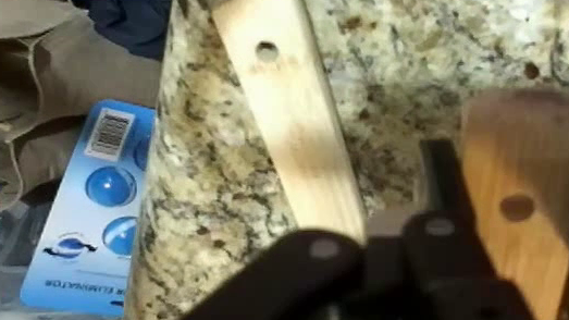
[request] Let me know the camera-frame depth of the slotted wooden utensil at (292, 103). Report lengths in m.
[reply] Somewhere near 0.252 meters.
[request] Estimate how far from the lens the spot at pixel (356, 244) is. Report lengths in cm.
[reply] I'd say 12.4 centimeters.
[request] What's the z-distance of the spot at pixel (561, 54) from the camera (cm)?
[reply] Estimated at 23.8 centimeters.
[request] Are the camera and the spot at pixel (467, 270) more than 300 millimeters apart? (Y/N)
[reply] N
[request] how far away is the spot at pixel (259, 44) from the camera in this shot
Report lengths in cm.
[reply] Looks like 24.2 centimeters.
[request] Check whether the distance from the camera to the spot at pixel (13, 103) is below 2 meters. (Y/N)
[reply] Y
